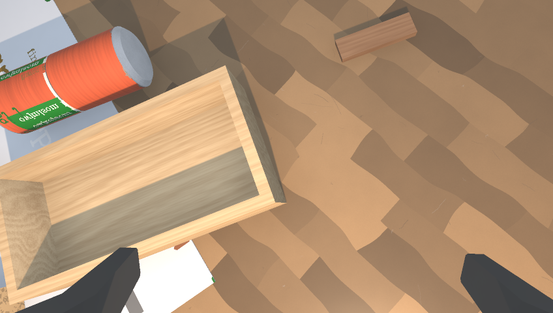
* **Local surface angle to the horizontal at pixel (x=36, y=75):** 1°
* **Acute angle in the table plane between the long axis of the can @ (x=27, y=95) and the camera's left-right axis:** 17°
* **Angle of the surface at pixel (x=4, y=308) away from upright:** 0°
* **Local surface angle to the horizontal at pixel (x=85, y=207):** 0°
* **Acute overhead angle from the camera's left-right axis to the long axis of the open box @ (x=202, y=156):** 21°
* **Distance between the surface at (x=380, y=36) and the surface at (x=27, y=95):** 29.3 cm
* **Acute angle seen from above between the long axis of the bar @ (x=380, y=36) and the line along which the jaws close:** 18°
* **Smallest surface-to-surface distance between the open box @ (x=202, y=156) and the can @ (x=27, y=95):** 3.0 cm
